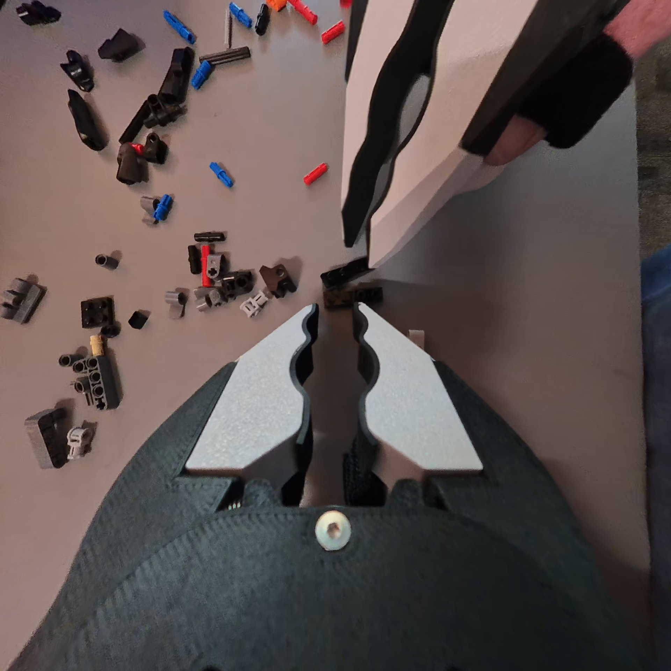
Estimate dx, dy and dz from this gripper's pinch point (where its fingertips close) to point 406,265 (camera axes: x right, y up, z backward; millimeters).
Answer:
(40, 25, -9)

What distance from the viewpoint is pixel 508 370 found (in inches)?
6.02

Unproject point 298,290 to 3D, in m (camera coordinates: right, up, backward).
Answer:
(-0.021, 0.026, -0.162)

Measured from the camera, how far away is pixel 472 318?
15.6 centimetres

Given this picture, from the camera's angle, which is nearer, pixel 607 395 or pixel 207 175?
pixel 607 395

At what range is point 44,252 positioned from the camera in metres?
0.171

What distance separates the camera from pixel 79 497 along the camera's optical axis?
15.7cm

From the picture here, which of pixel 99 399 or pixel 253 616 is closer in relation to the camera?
pixel 253 616

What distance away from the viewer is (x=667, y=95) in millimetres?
1164

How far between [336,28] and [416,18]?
11.7 centimetres

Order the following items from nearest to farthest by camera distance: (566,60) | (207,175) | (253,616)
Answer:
(253,616), (566,60), (207,175)

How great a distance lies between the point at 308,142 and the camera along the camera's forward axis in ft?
0.557

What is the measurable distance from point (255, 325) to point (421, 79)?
0.179m

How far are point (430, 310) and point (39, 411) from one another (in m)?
0.232

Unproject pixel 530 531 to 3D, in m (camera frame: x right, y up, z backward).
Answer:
(0.036, -0.036, -0.052)

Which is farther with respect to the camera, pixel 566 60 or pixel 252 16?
pixel 252 16

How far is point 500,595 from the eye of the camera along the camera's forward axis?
42 millimetres

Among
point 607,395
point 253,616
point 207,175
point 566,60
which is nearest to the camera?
point 253,616

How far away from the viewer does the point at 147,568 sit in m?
0.045

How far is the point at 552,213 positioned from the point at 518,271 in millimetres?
39

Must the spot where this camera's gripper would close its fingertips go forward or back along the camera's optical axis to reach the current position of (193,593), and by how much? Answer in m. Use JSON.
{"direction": "back", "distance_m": 0.109}

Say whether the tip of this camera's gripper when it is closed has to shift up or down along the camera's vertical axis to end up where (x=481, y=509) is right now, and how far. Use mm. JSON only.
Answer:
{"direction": "down", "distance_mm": 50}

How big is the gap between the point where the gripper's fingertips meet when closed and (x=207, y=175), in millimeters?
115

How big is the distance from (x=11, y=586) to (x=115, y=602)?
0.208 m

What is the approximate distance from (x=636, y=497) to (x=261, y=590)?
19.8 centimetres

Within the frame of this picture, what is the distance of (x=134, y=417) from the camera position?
0.160m

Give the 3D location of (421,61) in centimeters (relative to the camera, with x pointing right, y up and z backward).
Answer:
(3.2, 10.1, -10.4)
